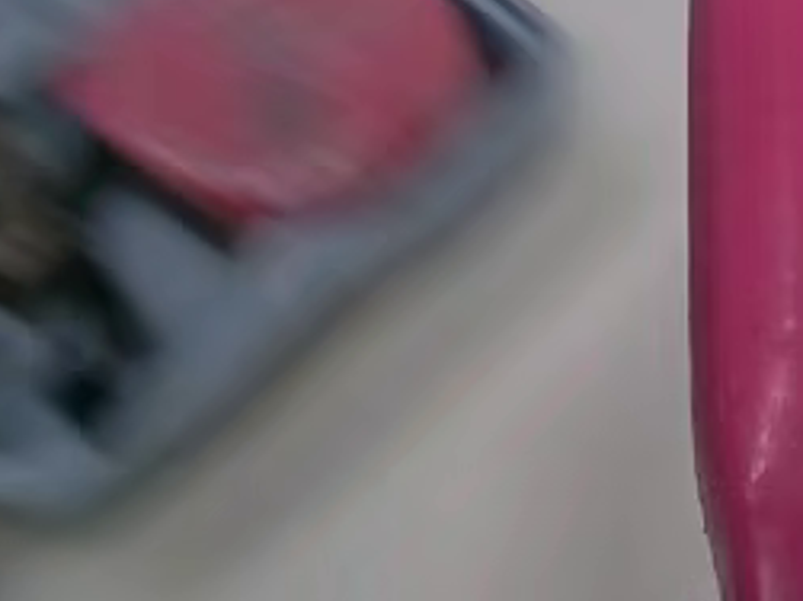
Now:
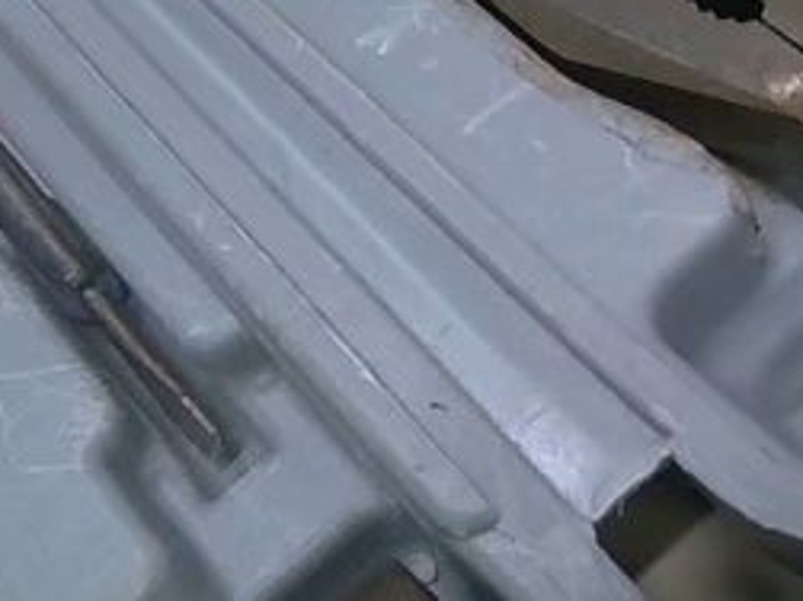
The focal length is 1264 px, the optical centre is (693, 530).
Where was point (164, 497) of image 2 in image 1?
out of view
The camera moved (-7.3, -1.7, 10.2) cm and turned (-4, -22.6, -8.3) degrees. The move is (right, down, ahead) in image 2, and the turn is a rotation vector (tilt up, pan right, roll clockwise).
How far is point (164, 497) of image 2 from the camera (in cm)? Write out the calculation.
In image 1: out of view, so can't triangulate
Estimated depth: about 10.6 cm
